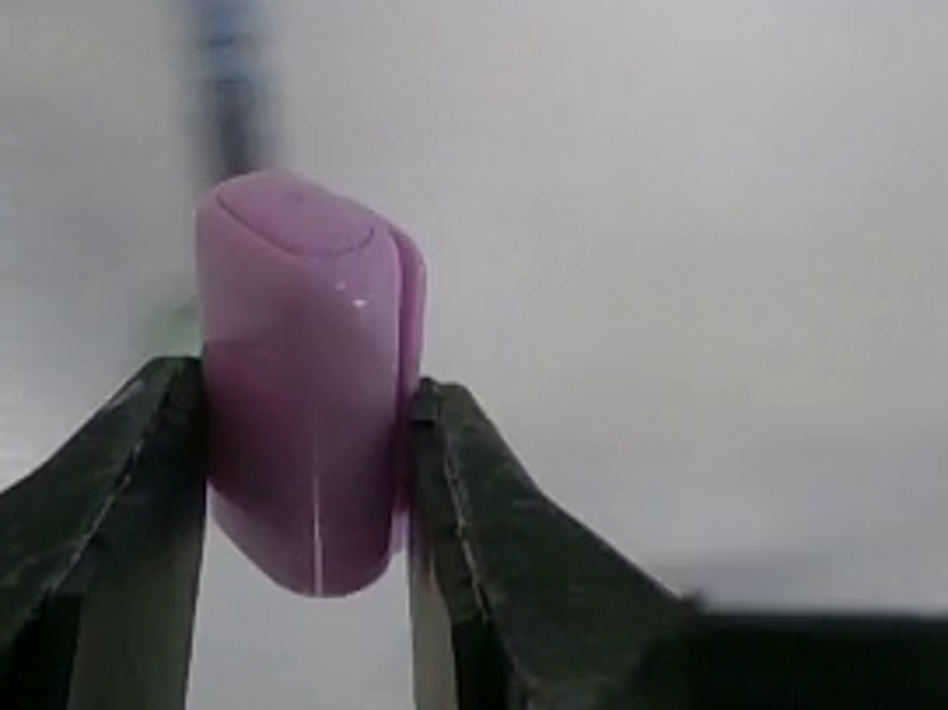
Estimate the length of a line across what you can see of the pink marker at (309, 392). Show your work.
True span ≈ 4.5 cm
Edge pixels: (309, 183), (309, 592)
Span in pixels = 592 − 183 = 409 px
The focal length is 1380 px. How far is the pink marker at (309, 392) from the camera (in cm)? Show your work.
Distance from the camera = focal length × true span / span in pixels = 1380 × 4.5 / 409 = 15.2 cm
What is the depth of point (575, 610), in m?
0.08
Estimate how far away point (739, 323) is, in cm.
36.9
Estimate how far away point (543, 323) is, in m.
0.33
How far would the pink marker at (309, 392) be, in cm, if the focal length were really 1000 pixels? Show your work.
Distance from the camera = focal length × true span / span in pixels = 1000 × 4.5 / 409 = 11.0 cm
